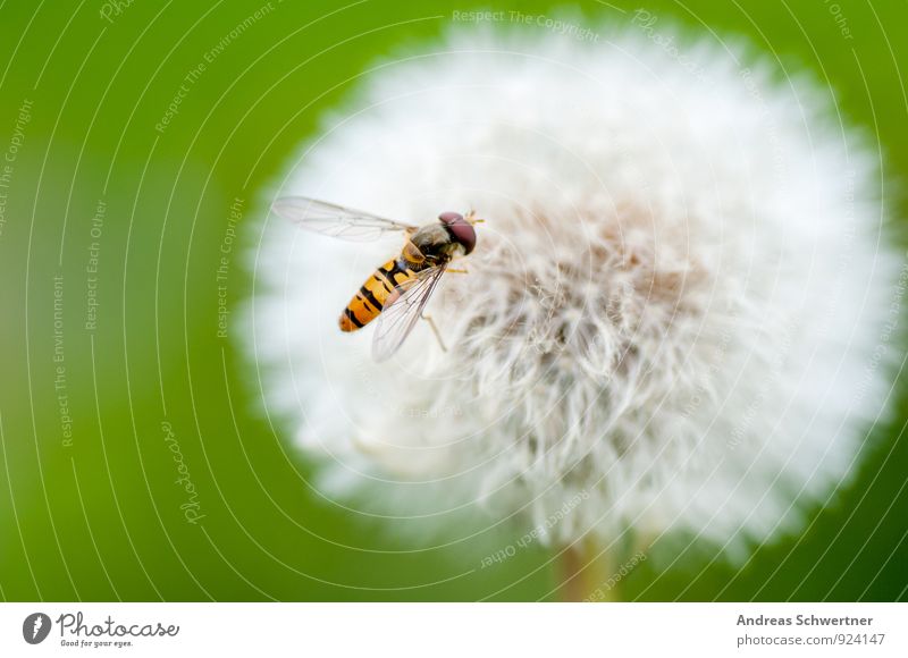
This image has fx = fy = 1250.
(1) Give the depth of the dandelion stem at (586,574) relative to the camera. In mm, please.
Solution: 77
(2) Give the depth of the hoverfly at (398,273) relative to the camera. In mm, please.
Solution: 76
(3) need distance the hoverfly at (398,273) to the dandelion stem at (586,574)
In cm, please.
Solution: 2.2
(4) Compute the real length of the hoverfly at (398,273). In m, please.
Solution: 0.013
